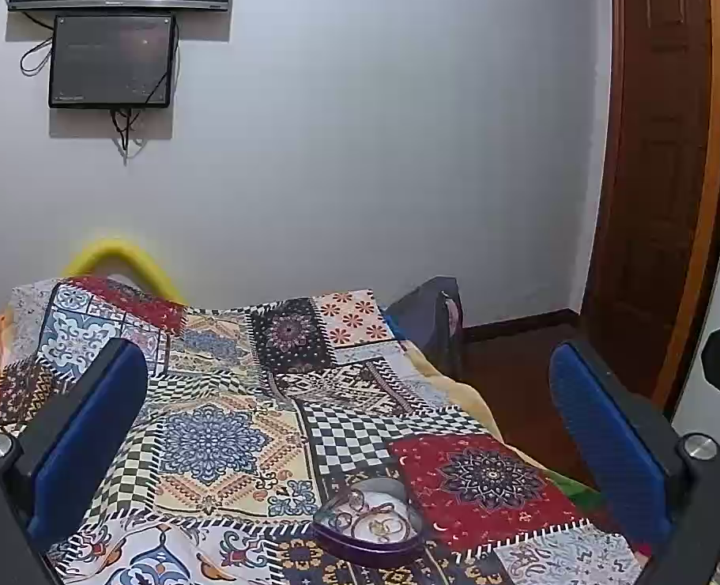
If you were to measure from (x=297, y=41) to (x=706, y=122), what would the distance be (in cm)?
159.1

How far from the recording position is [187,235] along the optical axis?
5.020ft

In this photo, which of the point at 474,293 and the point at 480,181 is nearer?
the point at 480,181

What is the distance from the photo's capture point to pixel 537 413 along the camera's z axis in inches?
66.20

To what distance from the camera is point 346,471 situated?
52.2cm

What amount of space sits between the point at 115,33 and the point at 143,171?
0.447 m

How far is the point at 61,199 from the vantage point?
1325mm

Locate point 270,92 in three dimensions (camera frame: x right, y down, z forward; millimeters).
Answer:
(-292, -641, 1463)

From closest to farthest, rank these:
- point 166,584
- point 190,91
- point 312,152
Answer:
point 166,584 → point 190,91 → point 312,152

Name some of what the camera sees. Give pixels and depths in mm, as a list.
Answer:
- heart-shaped tin [370, 522]: 426 mm
- patchwork bedspread [206, 455]: 503 mm

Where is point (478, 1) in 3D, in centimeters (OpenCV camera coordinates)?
(47.8, -111.6, 161.1)

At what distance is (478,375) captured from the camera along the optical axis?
1.927 m

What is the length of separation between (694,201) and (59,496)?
208.1 centimetres

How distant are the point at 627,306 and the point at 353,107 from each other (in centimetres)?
149.7

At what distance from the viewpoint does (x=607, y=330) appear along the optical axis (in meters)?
2.125

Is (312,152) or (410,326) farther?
(410,326)

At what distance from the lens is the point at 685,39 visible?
1451mm

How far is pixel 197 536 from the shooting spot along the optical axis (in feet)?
1.283
